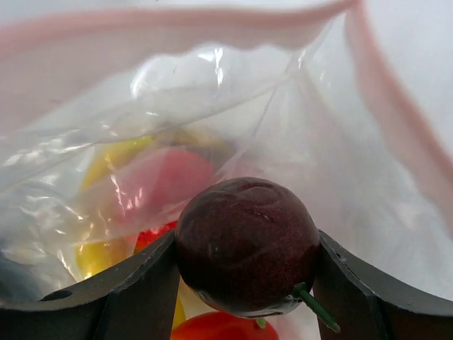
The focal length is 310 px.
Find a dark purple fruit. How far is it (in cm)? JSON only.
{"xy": [248, 242], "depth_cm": 10.6}
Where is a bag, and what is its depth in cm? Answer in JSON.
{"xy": [238, 88], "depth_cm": 24.6}
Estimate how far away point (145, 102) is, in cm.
24.2
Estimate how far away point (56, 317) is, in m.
0.050
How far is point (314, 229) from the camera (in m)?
0.123
